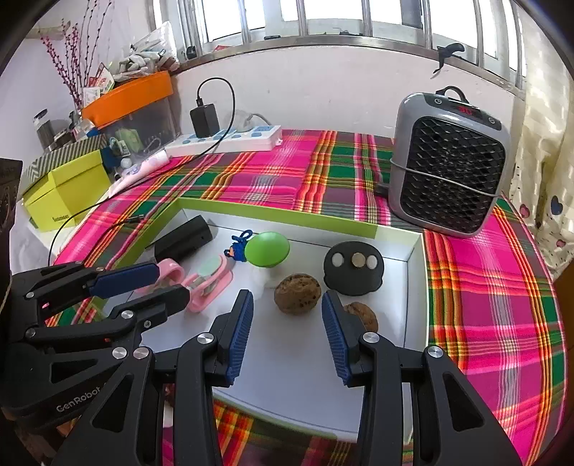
Suppose the planner flips the frame vertically. Which side, left or right, holds the grey heater?
Answer: Right.
Which side of the grey heater, left or right in the camera view, faces away from the green knob?
Answer: Right.
If someone viewed this photo upside down, would the grey heater look lower than the green knob to them?
Answer: Yes.
If this photo were rotated 180 degrees, which would then sit nearer the top edge, the green knob or the grey heater?
Answer: The green knob.
